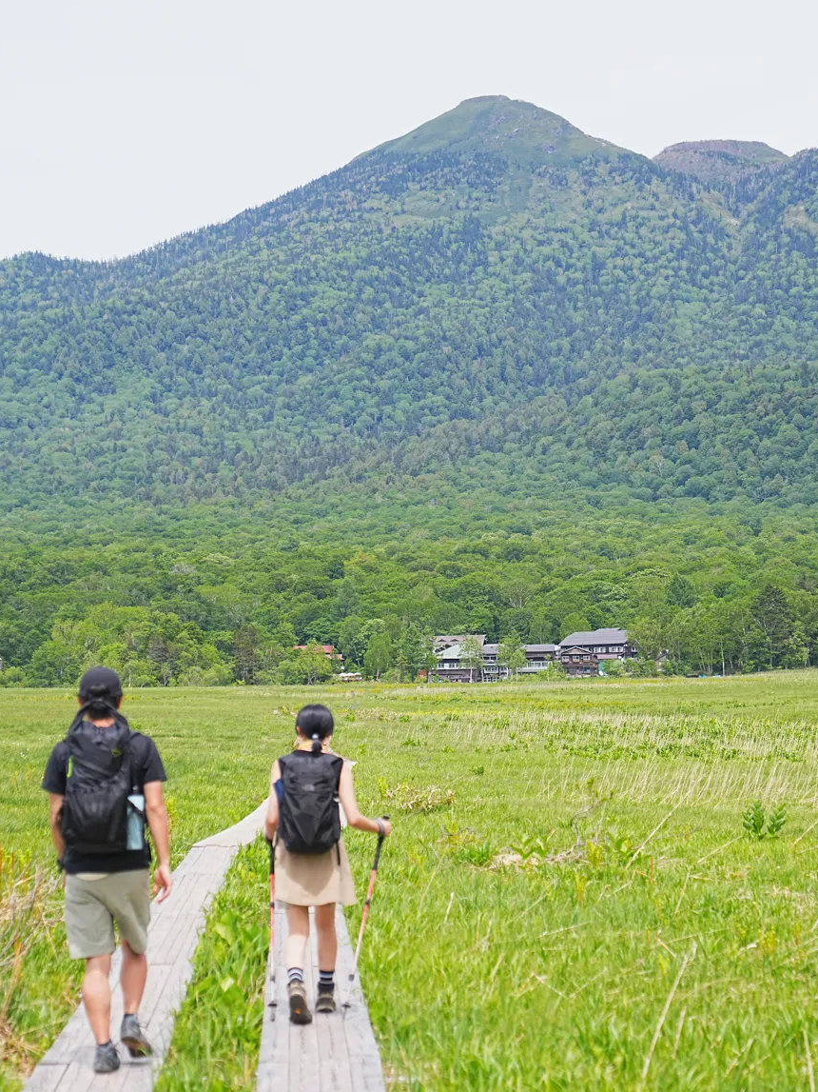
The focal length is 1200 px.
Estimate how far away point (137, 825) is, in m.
7.094
